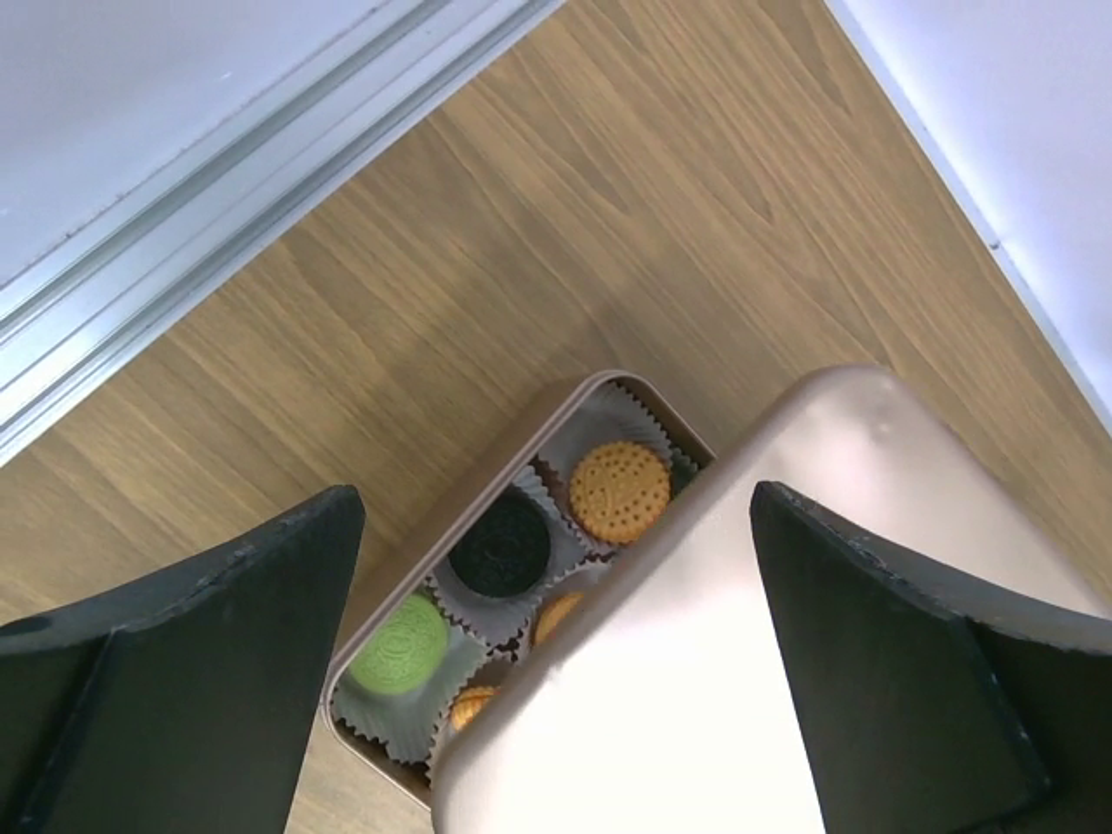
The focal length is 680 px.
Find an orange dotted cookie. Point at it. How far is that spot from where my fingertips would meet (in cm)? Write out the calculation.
Where the fingertips would meet: pixel (553, 503), depth ≈ 14.9 cm
Orange dotted cookie: pixel (619, 485), depth ≈ 31.6 cm
Ahead = object depth − fingertip depth = 31.6 − 14.9 = 16.7 cm
Right of the fingertips ≈ 2.9 cm
Down from the fingertips ≈ 1.2 cm
Total distance = √(ahead² + right² + down²) = √(16.7² + 2.9² + 1.2²) = 17.0 cm
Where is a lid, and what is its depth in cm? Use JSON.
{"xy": [647, 721], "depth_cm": 18.3}
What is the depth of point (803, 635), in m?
0.120
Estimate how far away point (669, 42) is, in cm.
36.4
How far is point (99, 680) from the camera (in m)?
0.068
